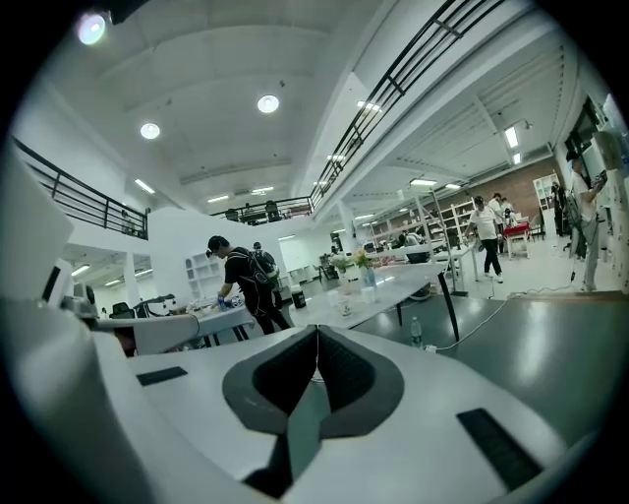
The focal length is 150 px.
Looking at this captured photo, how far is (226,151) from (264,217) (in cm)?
288.5

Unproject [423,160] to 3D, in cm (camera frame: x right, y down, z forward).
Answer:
(256.0, -225.5, 280.6)

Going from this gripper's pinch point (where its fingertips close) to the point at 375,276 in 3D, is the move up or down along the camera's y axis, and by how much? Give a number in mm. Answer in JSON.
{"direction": "down", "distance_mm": 154}

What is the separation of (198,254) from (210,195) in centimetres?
357.4

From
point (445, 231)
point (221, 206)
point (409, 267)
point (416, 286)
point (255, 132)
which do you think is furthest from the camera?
point (221, 206)

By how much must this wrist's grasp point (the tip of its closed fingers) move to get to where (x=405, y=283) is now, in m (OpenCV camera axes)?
(0.574, 0.141, 0.763)

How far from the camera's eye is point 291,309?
1.01 metres

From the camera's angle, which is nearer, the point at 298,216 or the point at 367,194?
the point at 367,194

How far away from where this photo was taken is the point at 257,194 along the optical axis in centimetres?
612.6

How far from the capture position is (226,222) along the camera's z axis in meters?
3.74

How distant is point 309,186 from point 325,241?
252.3 centimetres

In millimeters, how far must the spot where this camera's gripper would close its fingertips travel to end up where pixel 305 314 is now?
818

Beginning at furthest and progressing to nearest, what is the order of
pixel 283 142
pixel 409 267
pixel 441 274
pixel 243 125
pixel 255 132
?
pixel 283 142 → pixel 255 132 → pixel 243 125 → pixel 409 267 → pixel 441 274

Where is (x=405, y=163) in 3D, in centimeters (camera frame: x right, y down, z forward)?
(197.1, -201.9, 275.0)

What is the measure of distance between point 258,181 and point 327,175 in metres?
3.36

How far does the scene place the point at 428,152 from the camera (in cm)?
242.0

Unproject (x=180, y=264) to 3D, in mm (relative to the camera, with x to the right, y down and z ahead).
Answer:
(-3561, 268, 3049)

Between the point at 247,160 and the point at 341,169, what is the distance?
4037 mm

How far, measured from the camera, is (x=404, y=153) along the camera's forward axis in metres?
2.47

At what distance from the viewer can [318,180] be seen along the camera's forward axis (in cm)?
492.5

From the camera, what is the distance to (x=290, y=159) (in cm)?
586.0

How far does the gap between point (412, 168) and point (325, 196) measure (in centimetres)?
252.4

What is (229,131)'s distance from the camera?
11.368 feet

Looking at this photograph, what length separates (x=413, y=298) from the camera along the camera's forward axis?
7.133 feet

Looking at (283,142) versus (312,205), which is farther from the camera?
(312,205)

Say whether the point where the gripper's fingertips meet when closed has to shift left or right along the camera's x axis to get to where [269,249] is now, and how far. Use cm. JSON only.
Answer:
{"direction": "left", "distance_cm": 132.9}

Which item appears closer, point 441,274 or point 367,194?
point 441,274
